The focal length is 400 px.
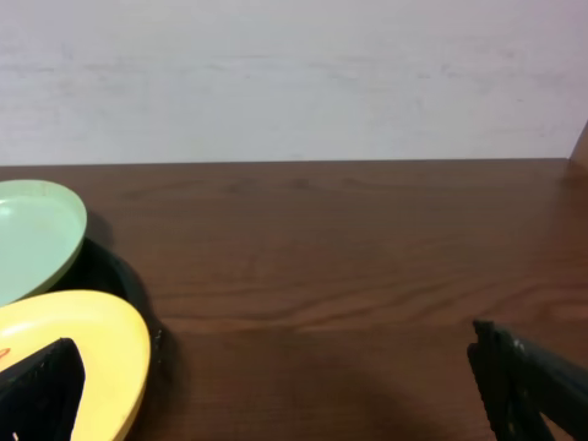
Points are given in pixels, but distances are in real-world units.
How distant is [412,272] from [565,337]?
0.451 feet

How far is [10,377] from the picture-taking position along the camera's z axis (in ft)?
0.229

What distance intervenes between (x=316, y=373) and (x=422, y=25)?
487 millimetres

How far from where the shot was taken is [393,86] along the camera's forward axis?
0.598 m

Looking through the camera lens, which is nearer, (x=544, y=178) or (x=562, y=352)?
(x=562, y=352)

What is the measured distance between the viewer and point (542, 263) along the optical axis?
0.453 meters

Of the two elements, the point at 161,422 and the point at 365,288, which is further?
the point at 365,288

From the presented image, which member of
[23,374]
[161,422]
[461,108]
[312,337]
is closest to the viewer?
[23,374]

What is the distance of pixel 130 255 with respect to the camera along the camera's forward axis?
1.381ft

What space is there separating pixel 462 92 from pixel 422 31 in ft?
0.393

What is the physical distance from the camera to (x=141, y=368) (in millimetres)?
246

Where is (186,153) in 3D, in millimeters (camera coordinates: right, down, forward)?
(-165, -102, 599)

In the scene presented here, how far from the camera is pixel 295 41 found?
1.766 ft

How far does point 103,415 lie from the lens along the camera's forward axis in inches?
9.62

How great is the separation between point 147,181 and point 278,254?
269 millimetres

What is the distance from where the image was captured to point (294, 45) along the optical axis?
541 millimetres

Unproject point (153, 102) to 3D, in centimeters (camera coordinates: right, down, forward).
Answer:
(-19.9, -16.8, 54.9)

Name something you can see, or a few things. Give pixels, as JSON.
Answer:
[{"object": "yellow plate", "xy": [14, 360]}]
